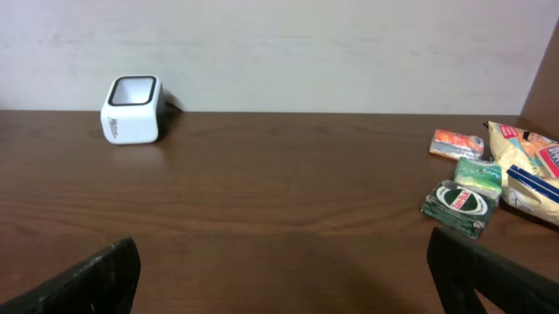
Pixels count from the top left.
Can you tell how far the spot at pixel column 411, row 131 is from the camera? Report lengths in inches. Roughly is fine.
22 inches

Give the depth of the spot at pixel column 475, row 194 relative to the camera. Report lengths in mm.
354 millimeters

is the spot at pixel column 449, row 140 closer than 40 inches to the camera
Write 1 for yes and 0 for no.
1

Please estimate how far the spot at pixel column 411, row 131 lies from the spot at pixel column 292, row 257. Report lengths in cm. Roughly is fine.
39 centimeters

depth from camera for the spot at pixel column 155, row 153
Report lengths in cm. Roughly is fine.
47 centimeters

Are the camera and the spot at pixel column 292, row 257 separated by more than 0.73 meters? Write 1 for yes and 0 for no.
0

